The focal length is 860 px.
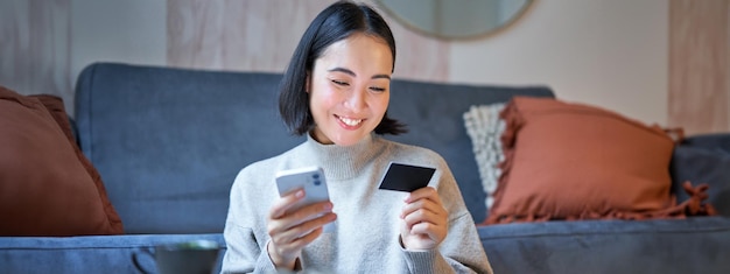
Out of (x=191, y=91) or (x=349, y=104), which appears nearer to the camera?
(x=349, y=104)

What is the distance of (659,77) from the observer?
3.11m

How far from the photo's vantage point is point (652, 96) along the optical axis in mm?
3105

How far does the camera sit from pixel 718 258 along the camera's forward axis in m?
1.89

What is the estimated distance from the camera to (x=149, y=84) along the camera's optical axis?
84.7 inches

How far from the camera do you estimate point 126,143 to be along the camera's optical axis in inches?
82.0

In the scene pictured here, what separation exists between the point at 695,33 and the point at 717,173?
114cm

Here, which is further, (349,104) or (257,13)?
(257,13)

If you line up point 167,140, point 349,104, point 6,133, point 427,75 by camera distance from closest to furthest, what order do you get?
point 349,104 < point 6,133 < point 167,140 < point 427,75

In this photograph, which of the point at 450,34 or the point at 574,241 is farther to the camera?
the point at 450,34

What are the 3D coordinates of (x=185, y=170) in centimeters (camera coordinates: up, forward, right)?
(-8, 210, -44)

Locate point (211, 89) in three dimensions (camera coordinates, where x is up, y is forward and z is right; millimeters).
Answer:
(123, 2195, -394)

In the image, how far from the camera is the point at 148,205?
2.05 m

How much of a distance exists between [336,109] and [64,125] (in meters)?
0.91

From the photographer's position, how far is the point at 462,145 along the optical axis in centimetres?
237

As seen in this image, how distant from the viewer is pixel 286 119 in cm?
145

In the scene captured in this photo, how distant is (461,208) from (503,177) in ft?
2.86

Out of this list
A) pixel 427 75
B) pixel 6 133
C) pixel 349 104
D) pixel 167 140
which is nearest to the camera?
pixel 349 104

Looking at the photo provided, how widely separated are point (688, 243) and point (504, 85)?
0.90 meters

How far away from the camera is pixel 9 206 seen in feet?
5.16

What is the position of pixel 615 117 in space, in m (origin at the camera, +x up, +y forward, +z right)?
(0.05, 2.36, 0.69)

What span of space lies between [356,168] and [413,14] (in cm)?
130

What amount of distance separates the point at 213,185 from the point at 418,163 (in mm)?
821
